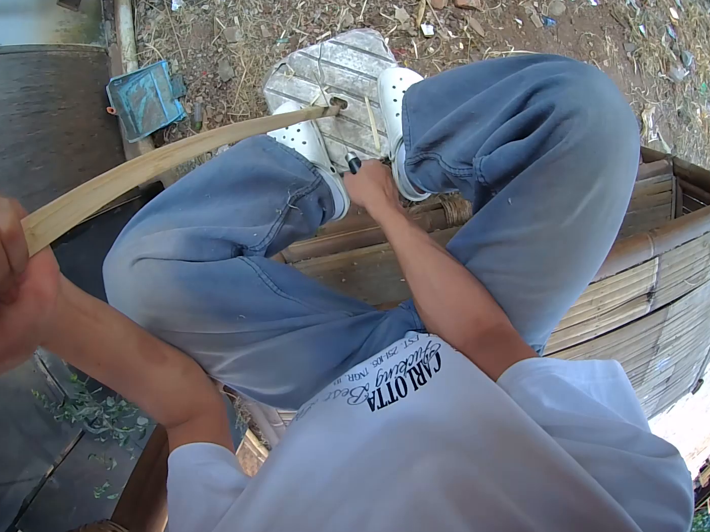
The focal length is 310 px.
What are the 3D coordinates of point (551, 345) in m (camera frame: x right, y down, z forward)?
(0.374, 0.154, 0.492)

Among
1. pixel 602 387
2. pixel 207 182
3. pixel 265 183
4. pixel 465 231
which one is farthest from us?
pixel 265 183

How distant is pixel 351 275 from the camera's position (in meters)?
0.909

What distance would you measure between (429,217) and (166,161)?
2.367 feet

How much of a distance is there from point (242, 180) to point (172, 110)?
96.3 cm

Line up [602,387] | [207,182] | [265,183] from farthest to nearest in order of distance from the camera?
[265,183] → [207,182] → [602,387]

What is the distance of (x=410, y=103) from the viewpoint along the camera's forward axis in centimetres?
43.0

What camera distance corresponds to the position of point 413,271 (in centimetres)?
35.4

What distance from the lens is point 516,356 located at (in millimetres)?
227

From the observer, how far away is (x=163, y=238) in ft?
0.824

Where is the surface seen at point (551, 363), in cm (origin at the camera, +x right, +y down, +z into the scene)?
(16.0, 8.0, 20.7)

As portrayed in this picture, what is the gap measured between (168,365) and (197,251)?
0.114 meters

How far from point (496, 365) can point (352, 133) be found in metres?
0.511

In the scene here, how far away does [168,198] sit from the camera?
306mm

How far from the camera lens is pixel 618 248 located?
17.39 inches

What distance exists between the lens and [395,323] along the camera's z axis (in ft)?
1.196

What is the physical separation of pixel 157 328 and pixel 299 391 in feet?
0.566

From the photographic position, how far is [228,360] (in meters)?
0.283

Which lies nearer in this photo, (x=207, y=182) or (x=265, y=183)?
(x=207, y=182)

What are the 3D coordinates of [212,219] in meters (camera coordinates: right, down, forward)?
(-0.167, -0.054, 0.337)

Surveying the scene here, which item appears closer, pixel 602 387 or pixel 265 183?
pixel 602 387

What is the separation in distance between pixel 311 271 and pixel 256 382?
1.975 feet
